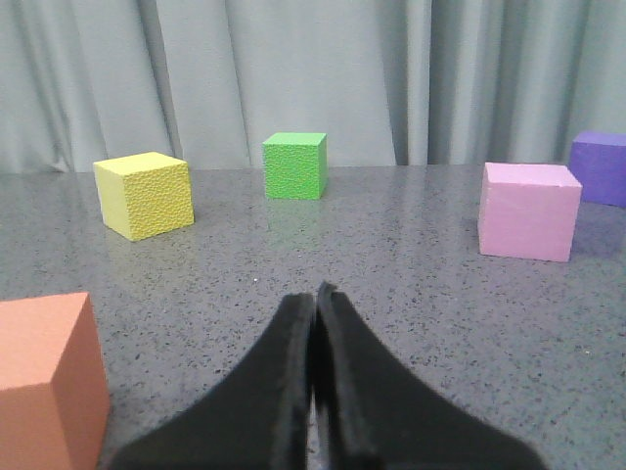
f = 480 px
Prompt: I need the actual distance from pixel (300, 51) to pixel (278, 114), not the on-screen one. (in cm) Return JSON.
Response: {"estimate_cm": 8.3}

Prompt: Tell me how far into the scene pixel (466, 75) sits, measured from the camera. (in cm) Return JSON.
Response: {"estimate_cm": 61.6}

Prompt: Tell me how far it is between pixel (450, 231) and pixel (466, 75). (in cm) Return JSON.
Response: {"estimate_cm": 28.1}

